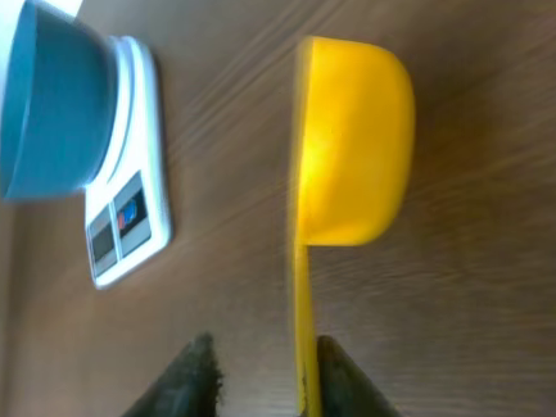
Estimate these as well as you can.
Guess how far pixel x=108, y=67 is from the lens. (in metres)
0.327 metres
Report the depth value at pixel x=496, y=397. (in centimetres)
13.2 centimetres
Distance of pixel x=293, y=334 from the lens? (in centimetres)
20.6 centimetres
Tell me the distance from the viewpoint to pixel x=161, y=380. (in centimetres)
7.0 centimetres
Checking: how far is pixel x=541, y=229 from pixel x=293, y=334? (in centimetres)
12.0 centimetres
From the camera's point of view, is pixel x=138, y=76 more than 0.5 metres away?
Nope
